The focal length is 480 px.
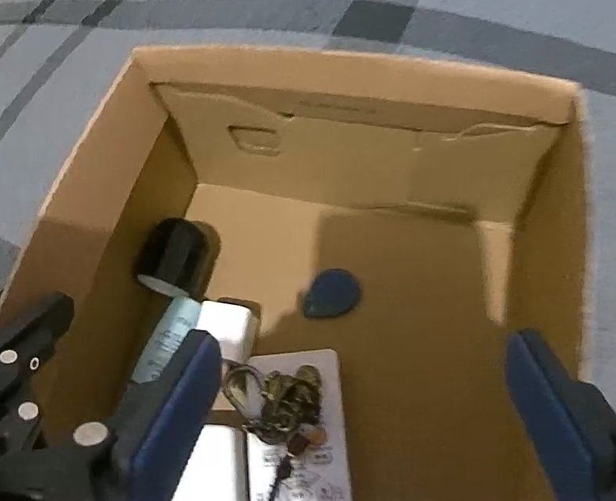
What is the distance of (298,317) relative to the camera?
26.3 cm

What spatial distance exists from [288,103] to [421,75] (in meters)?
0.069

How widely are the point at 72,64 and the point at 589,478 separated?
1.626ft

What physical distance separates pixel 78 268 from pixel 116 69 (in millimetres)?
262

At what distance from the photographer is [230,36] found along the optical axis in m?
0.382

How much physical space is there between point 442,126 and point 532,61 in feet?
0.601

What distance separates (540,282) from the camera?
0.197 meters

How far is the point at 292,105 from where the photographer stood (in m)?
0.223

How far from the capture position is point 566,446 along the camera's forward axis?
0.074m

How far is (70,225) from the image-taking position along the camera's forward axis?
198 millimetres

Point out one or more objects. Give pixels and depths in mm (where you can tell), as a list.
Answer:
- key ring [278, 389]
- blue key fob [332, 292]: 262 mm
- open cardboard box [539, 215]
- black-capped bottle [176, 250]: 258 mm

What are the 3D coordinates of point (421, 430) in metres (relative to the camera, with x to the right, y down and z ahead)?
(0.055, 0.092, 0.225)

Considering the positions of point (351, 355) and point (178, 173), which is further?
point (178, 173)

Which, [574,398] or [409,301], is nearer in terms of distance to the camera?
[574,398]

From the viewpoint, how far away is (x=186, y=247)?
0.856 ft

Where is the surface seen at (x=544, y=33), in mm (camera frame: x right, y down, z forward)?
(194, -179, 332)

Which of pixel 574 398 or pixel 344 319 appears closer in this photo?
pixel 574 398

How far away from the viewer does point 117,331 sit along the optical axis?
0.244m
